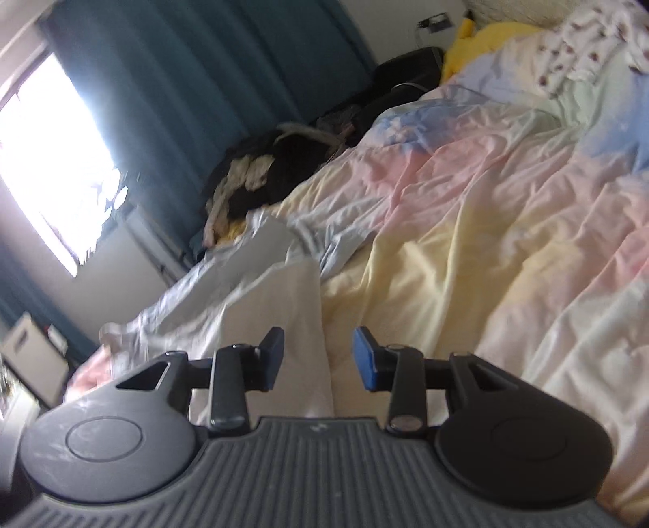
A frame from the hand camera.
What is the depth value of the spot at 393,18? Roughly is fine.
125 centimeters.
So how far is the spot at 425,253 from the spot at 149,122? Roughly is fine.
162 centimeters.
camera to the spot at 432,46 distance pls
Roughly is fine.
116 centimeters.
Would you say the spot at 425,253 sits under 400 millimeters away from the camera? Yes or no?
Yes.
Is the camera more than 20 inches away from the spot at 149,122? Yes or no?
Yes.
